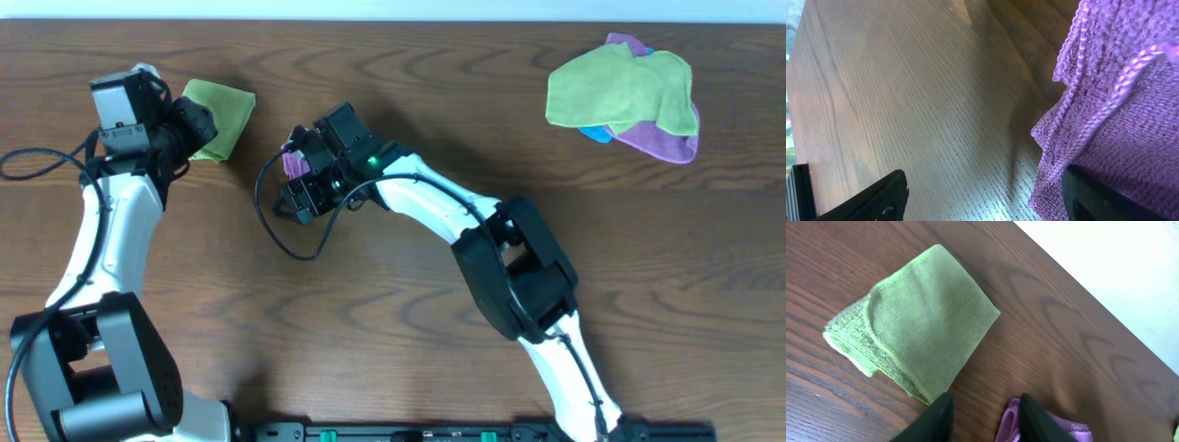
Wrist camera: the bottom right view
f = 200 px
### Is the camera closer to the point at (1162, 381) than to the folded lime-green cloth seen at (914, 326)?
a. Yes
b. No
b.

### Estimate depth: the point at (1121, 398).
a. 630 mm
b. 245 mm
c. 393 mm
c.

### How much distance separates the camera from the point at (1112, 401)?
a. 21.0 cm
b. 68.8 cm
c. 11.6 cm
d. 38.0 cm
d.

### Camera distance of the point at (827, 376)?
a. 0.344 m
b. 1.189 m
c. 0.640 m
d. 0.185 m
d.

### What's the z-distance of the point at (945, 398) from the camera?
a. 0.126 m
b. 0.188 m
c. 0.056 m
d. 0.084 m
d.

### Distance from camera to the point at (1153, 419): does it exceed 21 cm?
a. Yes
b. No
a.

